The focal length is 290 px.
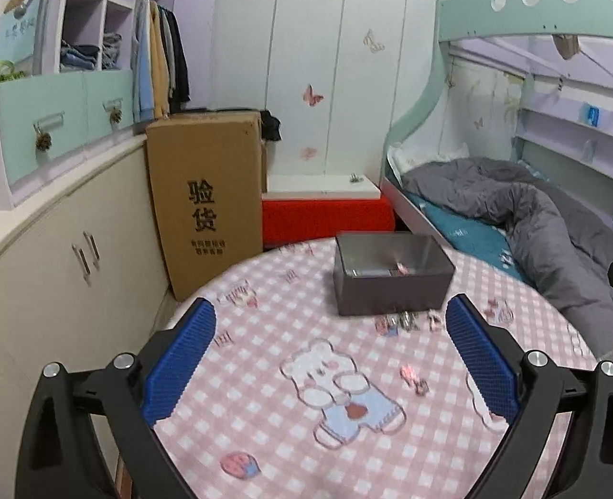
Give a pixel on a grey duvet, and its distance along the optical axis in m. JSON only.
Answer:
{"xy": [544, 218], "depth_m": 0.837}

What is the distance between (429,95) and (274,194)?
117.3 cm

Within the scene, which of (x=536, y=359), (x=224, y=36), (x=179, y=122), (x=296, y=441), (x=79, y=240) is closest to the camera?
(x=536, y=359)

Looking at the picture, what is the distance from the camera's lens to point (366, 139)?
5.720ft

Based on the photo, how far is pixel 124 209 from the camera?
870 mm

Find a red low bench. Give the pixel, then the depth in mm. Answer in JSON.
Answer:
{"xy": [324, 216], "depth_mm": 1587}

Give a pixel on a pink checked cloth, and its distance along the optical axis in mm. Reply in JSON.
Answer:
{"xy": [281, 424], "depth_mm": 236}

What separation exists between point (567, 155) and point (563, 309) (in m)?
1.411

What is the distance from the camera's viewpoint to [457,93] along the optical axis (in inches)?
62.90

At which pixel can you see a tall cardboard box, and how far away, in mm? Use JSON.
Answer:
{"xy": [207, 199], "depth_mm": 1104}

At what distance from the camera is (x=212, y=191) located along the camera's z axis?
1088mm

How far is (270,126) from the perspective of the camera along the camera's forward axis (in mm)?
1411

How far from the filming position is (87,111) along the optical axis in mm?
667

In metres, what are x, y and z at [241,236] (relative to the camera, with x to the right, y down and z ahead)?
(-0.272, -0.053, 1.216)

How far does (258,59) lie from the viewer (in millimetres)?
1414

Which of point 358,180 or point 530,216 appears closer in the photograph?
point 530,216

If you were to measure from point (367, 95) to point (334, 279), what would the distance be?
1.559 metres

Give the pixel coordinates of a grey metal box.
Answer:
[393, 273]

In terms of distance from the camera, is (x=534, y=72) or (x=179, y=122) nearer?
(x=179, y=122)

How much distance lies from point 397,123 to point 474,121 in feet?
2.048

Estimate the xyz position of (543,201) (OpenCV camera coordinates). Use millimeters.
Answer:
(938, -164, 888)

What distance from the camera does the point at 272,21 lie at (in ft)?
4.251
